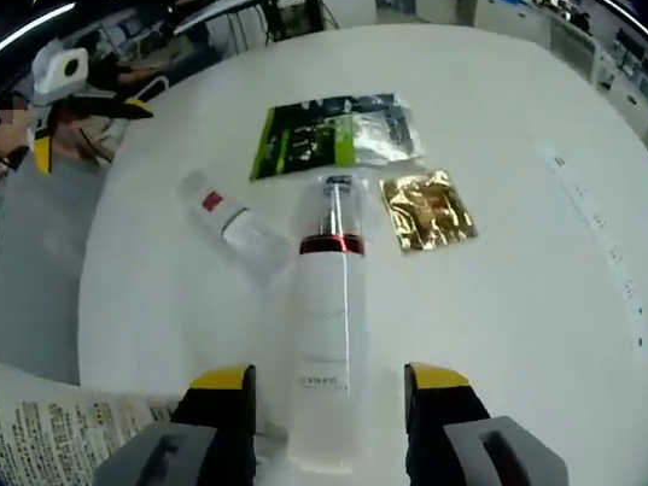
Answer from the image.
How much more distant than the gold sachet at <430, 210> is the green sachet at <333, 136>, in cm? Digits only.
4.7

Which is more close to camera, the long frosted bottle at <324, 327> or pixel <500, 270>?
long frosted bottle at <324, 327>

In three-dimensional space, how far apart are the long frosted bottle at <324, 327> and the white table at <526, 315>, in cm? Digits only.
14.5

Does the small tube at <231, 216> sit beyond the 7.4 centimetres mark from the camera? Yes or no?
yes

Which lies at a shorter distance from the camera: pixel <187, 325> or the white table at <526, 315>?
white table at <526, 315>

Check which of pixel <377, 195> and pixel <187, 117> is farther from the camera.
pixel <187, 117>

